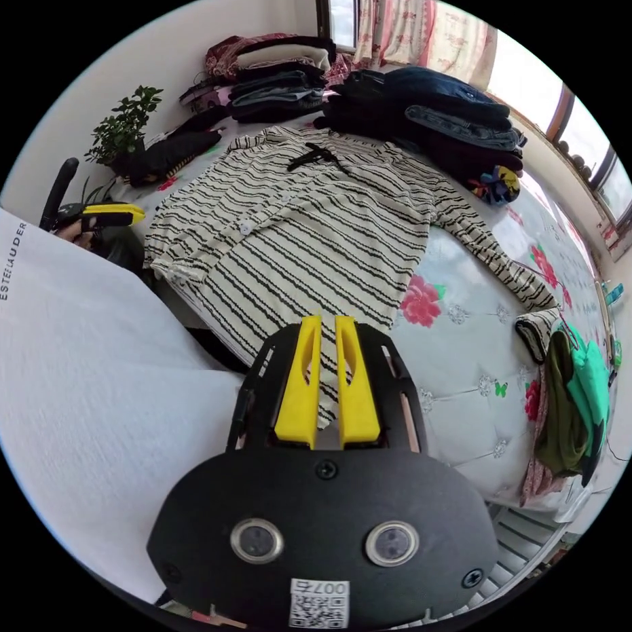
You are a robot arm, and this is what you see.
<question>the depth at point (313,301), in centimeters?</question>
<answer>Approximately 25 cm</answer>
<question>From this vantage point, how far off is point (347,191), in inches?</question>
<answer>Approximately 13 in</answer>
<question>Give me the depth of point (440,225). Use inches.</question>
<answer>Approximately 12 in</answer>
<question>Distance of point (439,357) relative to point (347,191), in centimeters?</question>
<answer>Approximately 34 cm</answer>
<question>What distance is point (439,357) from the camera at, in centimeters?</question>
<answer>Approximately 23 cm</answer>
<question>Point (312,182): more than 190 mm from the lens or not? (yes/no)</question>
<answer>Yes</answer>
